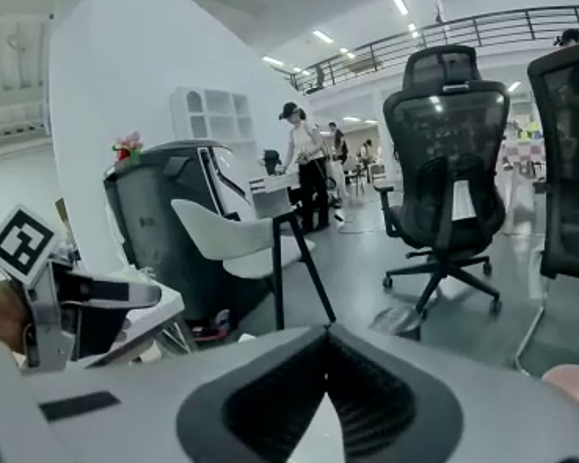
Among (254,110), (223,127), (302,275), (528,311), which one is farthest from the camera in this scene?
(254,110)

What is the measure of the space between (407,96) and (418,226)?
527mm

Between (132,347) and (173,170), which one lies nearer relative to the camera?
(132,347)

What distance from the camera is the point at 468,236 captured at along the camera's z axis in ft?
2.611

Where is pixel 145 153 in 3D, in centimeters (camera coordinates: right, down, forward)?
(-72.4, -37.1, 106.9)

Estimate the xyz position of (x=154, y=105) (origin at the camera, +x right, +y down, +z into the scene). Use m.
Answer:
(-1.471, -1.284, 2.194)

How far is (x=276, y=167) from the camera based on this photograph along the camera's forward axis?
10.821 feet

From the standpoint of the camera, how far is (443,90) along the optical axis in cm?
62.6

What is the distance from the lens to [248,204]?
158.3 centimetres

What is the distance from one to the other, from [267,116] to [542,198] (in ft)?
13.120

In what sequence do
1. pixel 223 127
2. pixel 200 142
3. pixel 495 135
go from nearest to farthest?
pixel 495 135
pixel 200 142
pixel 223 127

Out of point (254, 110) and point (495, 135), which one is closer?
point (495, 135)

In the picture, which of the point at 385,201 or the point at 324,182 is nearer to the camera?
the point at 385,201

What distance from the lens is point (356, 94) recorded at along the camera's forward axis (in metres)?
5.193

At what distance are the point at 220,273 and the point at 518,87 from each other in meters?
6.598

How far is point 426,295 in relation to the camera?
3.307ft

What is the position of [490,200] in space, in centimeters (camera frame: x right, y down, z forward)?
(82.9, -11.9, 76.4)

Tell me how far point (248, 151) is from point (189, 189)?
6.439 ft

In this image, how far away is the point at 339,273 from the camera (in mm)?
1709

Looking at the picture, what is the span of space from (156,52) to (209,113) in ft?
3.115

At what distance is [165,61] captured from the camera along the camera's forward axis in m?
2.194

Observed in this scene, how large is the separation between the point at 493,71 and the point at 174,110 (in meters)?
5.880

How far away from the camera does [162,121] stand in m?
2.286
